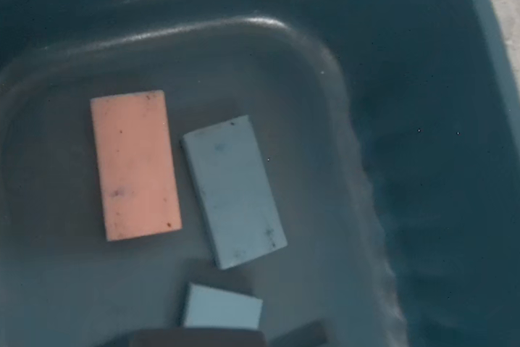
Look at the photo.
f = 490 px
Viewing this image upside down (turned, not mirrored), which side of the blue eraser @ 231,193 is the salmon eraser @ 136,163 on, left or right?
Right

A vertical line sweeps across the photo from left to right. Which does it reach last, the salmon eraser @ 136,163 or the blue eraser @ 231,193?
The blue eraser

